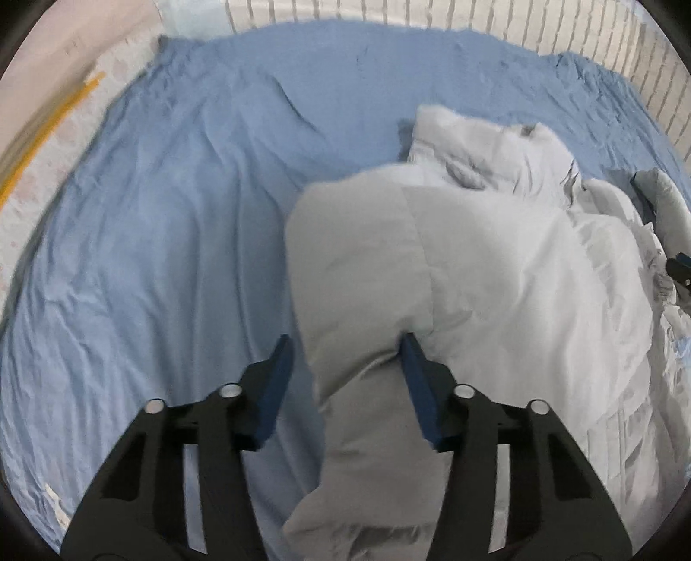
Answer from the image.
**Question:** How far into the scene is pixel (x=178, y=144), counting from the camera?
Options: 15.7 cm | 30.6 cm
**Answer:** 30.6 cm

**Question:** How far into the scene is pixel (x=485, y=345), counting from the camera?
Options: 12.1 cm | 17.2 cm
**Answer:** 12.1 cm

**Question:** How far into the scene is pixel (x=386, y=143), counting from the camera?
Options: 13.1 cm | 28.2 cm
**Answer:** 28.2 cm

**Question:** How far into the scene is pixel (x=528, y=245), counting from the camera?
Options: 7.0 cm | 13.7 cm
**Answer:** 13.7 cm

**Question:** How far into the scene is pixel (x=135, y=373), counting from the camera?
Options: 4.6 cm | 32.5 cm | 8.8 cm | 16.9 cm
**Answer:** 16.9 cm

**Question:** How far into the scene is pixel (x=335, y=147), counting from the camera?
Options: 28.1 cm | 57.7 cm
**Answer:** 28.1 cm

